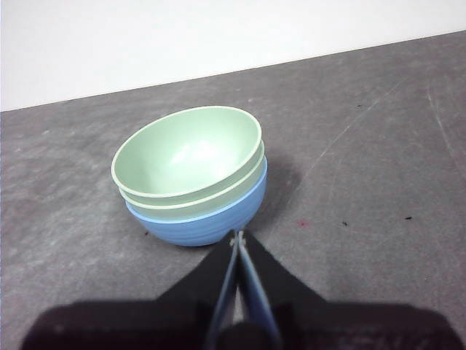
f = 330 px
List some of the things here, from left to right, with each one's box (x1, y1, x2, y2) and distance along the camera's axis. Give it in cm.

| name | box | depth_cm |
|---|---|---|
| light green bowl | [111, 106, 261, 205] | 38.6 |
| light green bowl | [120, 143, 266, 220] | 25.0 |
| blue bowl | [126, 158, 267, 246] | 26.5 |

